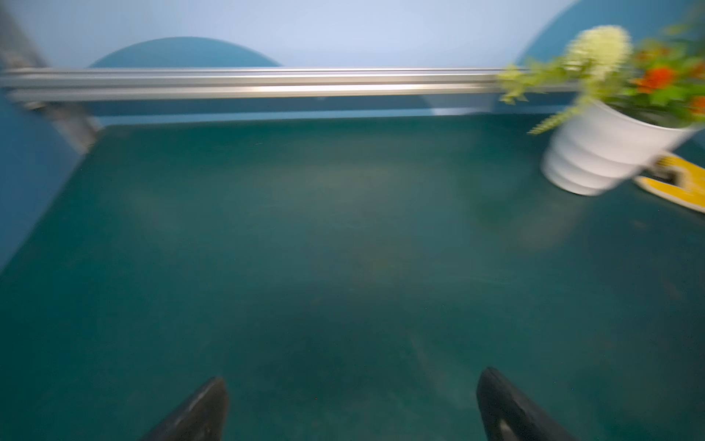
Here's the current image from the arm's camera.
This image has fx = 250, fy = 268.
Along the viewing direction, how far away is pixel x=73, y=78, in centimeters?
Estimated at 33.8 centimetres.
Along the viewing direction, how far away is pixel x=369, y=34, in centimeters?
Estimated at 39.9 centimetres.
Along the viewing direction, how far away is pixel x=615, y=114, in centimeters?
Estimated at 30.5 centimetres.
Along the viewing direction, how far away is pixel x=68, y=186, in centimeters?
Estimated at 35.4 centimetres.
